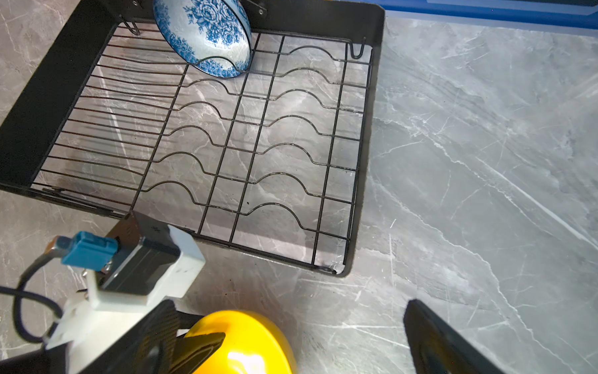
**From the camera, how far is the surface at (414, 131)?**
around 0.287 metres

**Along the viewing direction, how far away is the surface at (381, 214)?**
around 0.261 metres

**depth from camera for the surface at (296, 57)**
around 0.310 metres

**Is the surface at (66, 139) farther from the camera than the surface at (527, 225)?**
yes

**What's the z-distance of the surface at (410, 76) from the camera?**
around 0.308 metres

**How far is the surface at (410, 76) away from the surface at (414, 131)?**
around 0.079 metres

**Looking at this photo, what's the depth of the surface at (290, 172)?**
around 0.276 metres

